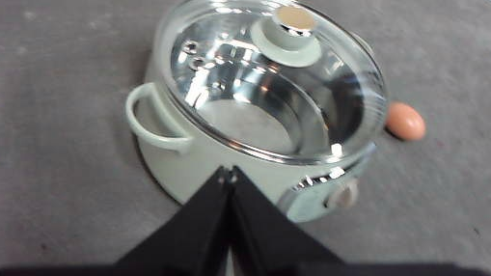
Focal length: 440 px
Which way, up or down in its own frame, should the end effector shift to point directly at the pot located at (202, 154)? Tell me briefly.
It's down.
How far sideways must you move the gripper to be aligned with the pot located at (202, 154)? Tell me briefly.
It's 0.9 in to the left.
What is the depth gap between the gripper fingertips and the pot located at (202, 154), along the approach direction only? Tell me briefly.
About 8.2 in along the axis.
